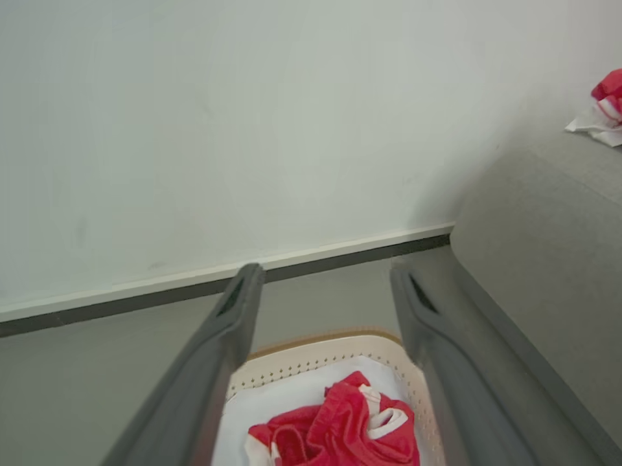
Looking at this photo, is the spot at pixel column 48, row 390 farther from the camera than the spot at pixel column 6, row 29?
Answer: Yes
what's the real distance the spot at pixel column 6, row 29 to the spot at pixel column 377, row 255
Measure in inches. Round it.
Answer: 27 inches
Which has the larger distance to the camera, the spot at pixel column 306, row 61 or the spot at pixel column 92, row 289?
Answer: The spot at pixel column 92, row 289
